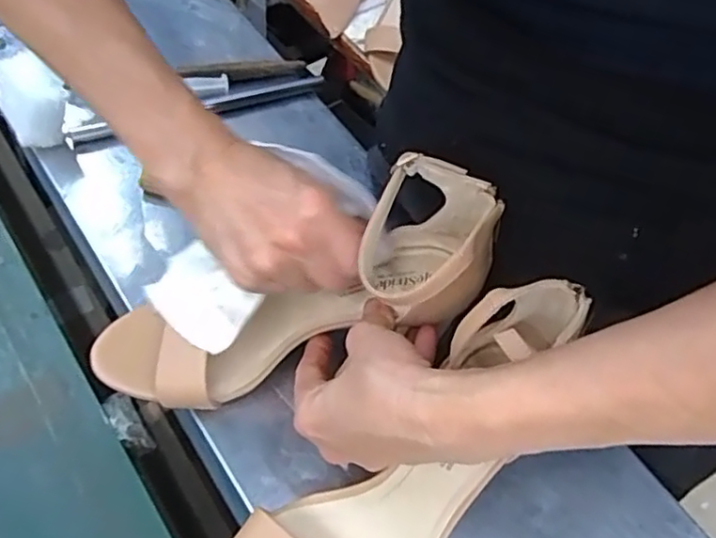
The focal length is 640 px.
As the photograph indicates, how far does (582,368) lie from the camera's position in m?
0.24

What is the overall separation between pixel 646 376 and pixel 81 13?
0.988 feet

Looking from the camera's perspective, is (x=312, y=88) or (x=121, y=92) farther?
(x=312, y=88)

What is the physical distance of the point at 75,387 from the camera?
442 millimetres

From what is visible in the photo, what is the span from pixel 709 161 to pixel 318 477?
26.7 cm

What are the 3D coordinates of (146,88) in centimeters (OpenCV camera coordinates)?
(-10.9, -9.3, 33.2)

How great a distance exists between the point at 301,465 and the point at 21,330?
0.23 m

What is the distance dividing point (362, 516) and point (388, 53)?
1.590 ft

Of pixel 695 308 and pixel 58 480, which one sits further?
pixel 58 480

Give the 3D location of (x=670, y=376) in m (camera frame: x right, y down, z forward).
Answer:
(0.107, 0.037, 0.221)

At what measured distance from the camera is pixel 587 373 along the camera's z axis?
23.5 cm

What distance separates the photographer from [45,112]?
470 mm

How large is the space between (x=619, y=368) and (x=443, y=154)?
156 mm

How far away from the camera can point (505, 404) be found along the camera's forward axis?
0.25 meters

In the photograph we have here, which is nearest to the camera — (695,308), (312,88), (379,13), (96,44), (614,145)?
(695,308)

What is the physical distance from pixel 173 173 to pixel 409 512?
22.3 cm

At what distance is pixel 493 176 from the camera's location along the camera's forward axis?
330mm

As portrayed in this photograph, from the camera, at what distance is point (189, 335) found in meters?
0.38

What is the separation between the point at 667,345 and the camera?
22.4cm

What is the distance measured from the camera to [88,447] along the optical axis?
42.5cm

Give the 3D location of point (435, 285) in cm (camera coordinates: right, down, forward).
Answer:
(3.8, 0.8, 31.6)

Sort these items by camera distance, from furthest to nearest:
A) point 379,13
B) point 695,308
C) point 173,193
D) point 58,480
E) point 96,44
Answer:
point 379,13 → point 58,480 → point 173,193 → point 96,44 → point 695,308

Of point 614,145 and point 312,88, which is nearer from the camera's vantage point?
point 614,145
